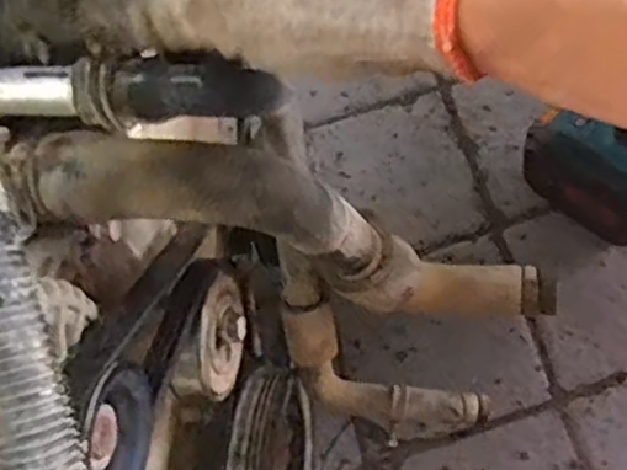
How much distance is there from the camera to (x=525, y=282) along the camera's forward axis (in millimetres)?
496

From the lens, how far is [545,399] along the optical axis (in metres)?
0.60

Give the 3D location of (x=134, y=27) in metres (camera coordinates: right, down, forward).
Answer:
(-0.064, -0.076, 0.300)

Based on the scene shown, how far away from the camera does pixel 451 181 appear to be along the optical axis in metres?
0.69

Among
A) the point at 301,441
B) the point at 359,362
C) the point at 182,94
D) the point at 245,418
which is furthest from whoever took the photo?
the point at 359,362

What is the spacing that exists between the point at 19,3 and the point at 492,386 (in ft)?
1.39

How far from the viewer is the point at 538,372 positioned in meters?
0.61

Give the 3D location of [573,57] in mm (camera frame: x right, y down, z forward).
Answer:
(88, -60, 256)

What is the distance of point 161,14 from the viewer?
0.954 feet

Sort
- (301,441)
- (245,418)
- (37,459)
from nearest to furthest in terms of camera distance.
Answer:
1. (37,459)
2. (245,418)
3. (301,441)

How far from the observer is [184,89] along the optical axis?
31.8 cm

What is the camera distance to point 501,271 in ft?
1.64

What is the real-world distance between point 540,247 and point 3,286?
483mm

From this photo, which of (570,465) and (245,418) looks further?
(570,465)

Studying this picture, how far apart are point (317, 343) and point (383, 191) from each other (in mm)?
260

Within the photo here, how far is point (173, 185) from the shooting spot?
0.33 m

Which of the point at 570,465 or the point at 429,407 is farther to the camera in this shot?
the point at 570,465

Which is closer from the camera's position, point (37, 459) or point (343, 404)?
point (37, 459)

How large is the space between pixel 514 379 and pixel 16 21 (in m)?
0.43

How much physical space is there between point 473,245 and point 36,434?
0.47m

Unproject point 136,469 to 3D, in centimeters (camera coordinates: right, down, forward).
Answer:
(-6.7, 9.1, 32.8)

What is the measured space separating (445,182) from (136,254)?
1.134 feet

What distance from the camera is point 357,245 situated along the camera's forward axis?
409mm
